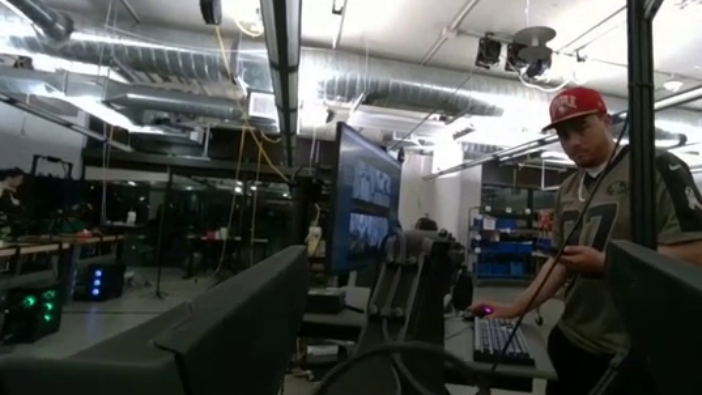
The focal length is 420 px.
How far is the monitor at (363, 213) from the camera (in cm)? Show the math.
Actual size: about 40.4 cm
Edge pixels: (359, 267), (370, 142)
Size in pixels = sqrt((370 - 359)^2 + (267 - 142)^2) = 125 px
Distance from the camera = focal length * actual size / size in pixels = 420 * 40.4 / 125 = 135.7 cm
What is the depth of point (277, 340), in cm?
8.7
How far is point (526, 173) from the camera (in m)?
6.13
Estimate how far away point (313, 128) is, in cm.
554.1
